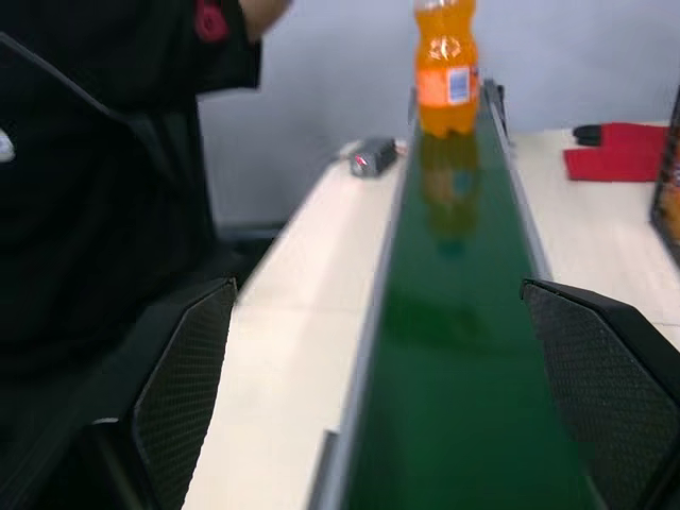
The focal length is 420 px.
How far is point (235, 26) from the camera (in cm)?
47.4
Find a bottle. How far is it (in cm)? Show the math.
Pixel: (447, 73)
Opposite edges: (415, 69), (477, 69)
Apparent size = 477 - 415 = 62 px
Actual size ≈ 6.0 cm
Distance from the camera = focal length · actual size / apparent size = 420 · 6.0 / 62 = 40.6 cm
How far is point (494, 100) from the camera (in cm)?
52.8
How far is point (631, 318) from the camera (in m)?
0.071
